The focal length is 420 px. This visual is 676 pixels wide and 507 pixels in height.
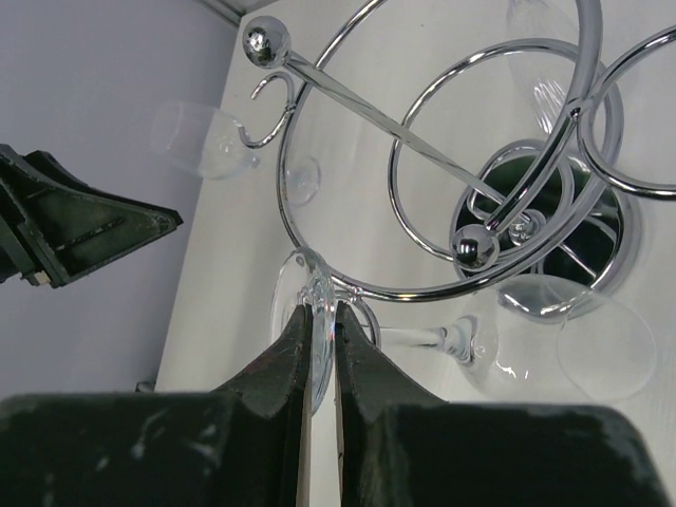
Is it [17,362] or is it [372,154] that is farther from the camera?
[17,362]

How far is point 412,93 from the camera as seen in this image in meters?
0.465

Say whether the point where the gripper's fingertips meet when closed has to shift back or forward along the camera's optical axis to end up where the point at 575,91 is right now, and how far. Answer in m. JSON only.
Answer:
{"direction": "back", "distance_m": 0.038}

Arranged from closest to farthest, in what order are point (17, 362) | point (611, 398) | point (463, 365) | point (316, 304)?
point (316, 304) → point (611, 398) → point (463, 365) → point (17, 362)

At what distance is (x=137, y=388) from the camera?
76.4 cm

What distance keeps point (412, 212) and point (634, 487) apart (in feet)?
1.364

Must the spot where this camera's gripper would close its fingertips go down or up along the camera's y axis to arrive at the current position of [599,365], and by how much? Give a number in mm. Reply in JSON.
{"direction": "down", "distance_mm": 60}

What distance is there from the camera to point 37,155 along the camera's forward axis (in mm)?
313

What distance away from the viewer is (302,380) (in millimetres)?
84

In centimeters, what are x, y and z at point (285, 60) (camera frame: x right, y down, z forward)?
(-1.6, -6.0, 12.5)

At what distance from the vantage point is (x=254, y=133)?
0.661 metres

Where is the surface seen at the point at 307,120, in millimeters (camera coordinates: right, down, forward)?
(-42, -190, 578)

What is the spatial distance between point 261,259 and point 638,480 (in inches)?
22.67

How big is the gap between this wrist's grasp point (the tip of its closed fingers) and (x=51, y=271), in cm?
22.7

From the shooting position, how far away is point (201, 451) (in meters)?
0.031

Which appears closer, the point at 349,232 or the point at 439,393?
the point at 439,393

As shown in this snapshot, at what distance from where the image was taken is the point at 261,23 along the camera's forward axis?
0.115 metres

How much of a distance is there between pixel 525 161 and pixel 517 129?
46 mm

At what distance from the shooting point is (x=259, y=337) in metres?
0.565

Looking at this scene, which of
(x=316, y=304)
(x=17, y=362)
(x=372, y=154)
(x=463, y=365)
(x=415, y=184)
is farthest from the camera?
(x=17, y=362)

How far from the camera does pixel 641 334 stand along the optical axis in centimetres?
29.0

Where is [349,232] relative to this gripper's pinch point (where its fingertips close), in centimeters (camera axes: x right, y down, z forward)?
(1.7, -4.8, 34.1)

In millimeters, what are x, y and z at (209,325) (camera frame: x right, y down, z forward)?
(-201, 108, 649)

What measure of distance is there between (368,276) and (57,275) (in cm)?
28.9

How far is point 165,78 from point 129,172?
18.2 centimetres

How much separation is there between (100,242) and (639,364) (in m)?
0.390

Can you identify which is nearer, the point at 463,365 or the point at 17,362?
the point at 463,365
